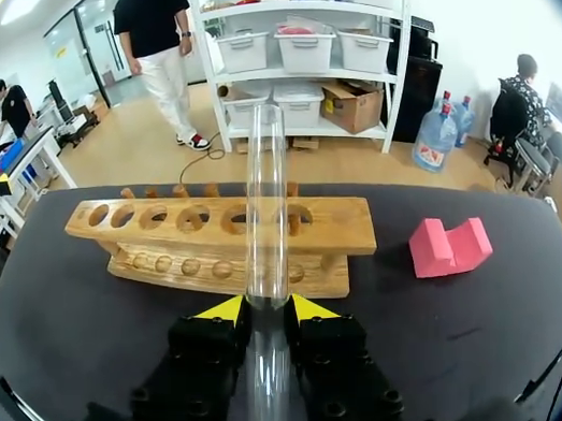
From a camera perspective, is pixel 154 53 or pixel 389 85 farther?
pixel 389 85

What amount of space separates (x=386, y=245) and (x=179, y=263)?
7.69 inches

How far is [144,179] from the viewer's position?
1516 mm

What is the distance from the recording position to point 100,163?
176.8 centimetres

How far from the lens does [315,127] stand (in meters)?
1.404

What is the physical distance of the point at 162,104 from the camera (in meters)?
1.333

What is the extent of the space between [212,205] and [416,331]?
0.624ft

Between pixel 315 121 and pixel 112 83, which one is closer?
pixel 315 121

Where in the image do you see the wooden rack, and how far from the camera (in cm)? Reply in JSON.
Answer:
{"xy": [336, 238], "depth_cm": 11.4}

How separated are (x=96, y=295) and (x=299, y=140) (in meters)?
1.499

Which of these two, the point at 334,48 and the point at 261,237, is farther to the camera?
the point at 334,48

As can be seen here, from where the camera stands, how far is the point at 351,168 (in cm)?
138.6

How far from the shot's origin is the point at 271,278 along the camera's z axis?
4.50 inches

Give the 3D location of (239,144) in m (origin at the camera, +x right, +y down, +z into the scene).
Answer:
(-0.300, -0.479, 1.577)

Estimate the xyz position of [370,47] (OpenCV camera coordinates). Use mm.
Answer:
(479, -866, 908)

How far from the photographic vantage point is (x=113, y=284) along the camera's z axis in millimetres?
186

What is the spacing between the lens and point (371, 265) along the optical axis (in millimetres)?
192

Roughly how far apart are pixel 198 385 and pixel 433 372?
0.186m
